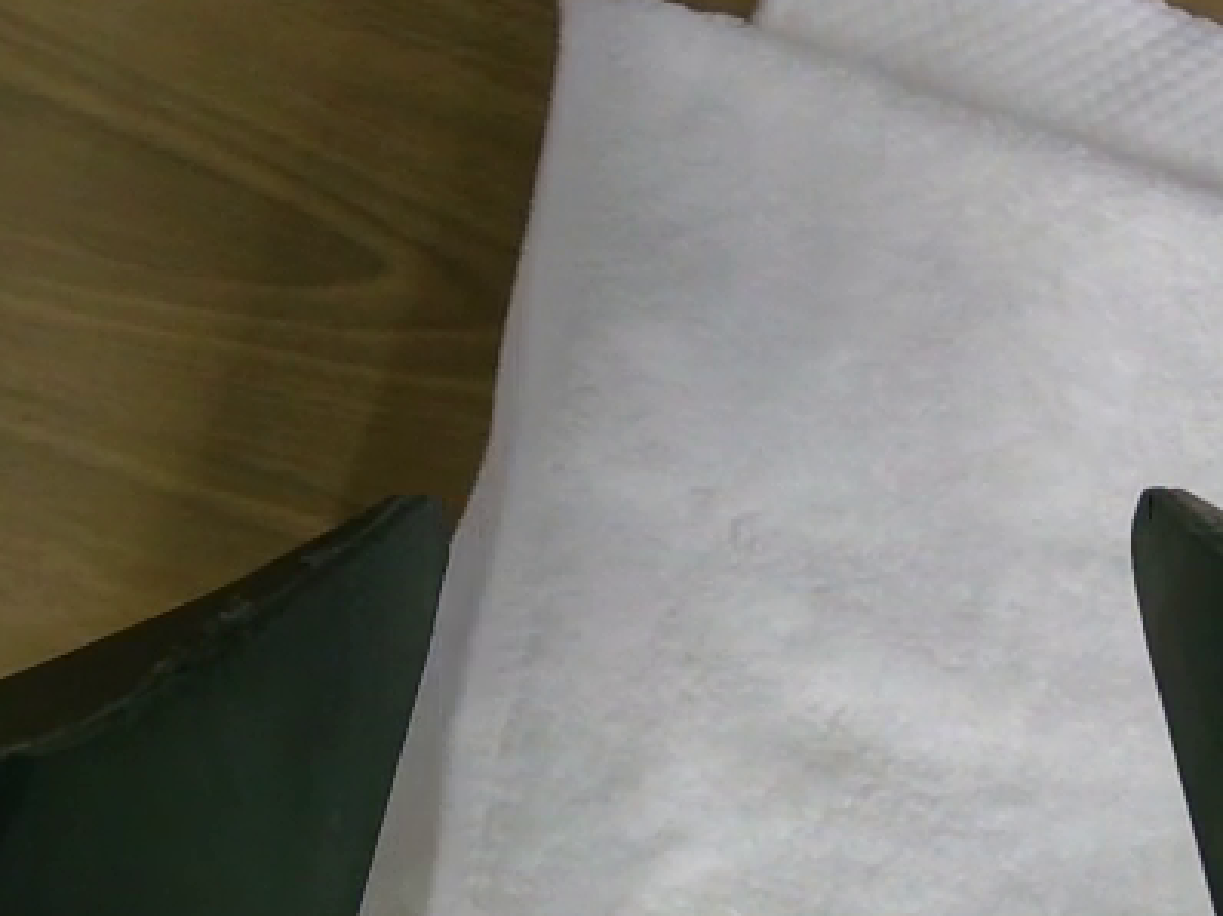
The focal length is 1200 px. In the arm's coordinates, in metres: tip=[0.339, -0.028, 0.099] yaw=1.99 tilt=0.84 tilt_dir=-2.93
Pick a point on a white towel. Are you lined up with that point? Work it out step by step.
White towel: at (791, 803)
Going straight down, the gripper lands at: (703, 453)
Error right in the picture ≈ 0.015 m
Error up in the picture ≈ -0.065 m
Picture right, in the arm's axes = (cos(yaw), sin(yaw)) = (cos(1.99), sin(1.99)) = (-0.407, 0.913)
Picture up, in the arm's axes = (-sin(yaw), cos(yaw)) = (-0.913, -0.407)
Move = error right * picture right + error up * picture up = 0.015 * (-0.407, 0.913) + (-0.065) * (-0.913, -0.407) = (0.053, 0.040) m
New position = tip + move = (0.339, -0.028) + (0.053, 0.040) = (0.392, 0.012) m
Distance to move = sqrt(0.053^2 + 0.040^2) = 0.066 m
Lined up (within 0.02 m)? 0.066 >= 0.02, so no
